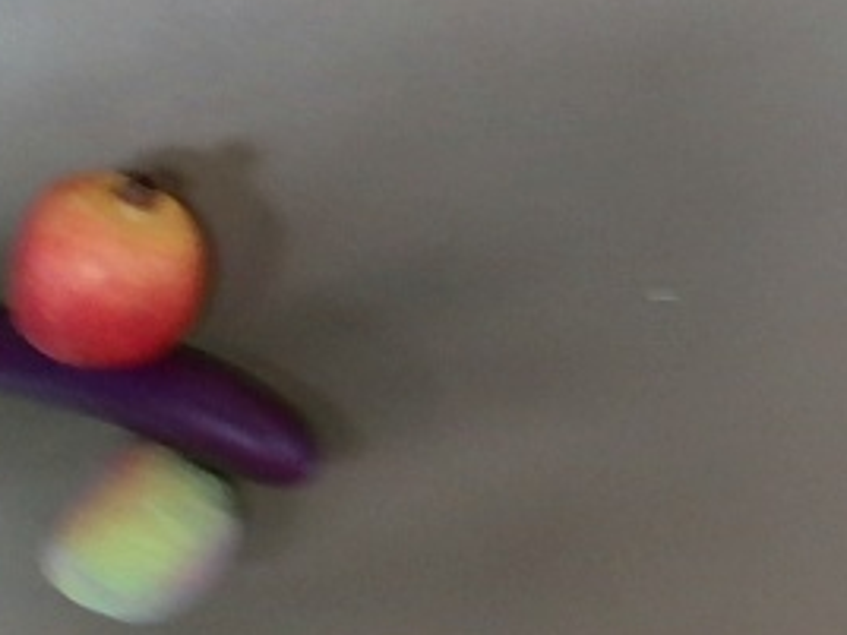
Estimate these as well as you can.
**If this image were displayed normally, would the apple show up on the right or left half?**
Left

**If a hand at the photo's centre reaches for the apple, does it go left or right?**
Left

